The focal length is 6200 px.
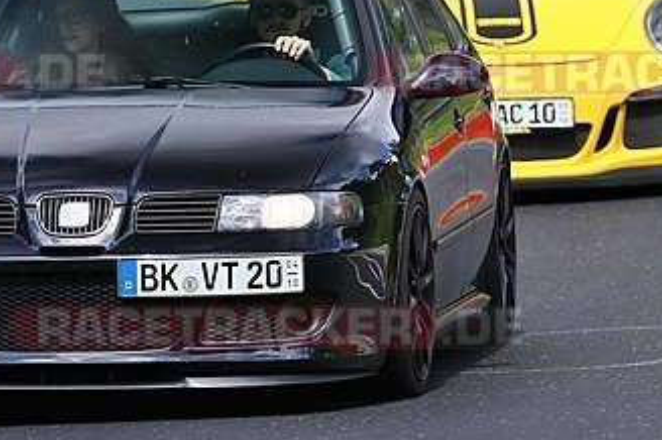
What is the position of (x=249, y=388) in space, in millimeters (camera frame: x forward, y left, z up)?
(16836, 222, -457)

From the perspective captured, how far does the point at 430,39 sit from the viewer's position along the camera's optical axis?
787 inches

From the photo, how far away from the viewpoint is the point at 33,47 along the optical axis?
18.5 metres

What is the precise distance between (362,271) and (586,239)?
8.34 metres

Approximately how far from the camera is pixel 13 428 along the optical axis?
16.8 m

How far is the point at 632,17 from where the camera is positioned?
2671cm

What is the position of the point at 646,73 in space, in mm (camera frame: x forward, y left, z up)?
(26509, -1349, 625)

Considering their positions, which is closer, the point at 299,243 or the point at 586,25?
the point at 299,243

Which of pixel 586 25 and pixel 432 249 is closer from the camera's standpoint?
pixel 432 249

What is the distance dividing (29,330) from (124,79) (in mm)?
2030

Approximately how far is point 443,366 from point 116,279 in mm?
2653

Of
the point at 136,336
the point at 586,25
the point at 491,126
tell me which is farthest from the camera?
the point at 586,25

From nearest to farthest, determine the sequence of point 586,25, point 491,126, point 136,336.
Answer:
1. point 136,336
2. point 491,126
3. point 586,25

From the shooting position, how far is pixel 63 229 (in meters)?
16.1

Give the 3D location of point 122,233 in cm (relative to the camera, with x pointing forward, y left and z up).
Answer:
(1609, 54, -3)

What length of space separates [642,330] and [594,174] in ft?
21.2

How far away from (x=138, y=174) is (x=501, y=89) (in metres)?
10.0

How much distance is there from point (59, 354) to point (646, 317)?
15.1ft

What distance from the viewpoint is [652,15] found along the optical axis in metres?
26.8

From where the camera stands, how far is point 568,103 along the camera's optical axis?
26.2 metres

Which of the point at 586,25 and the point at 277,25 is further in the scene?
the point at 586,25

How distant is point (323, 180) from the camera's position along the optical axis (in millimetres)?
16423

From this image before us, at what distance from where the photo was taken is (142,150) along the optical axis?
16510mm
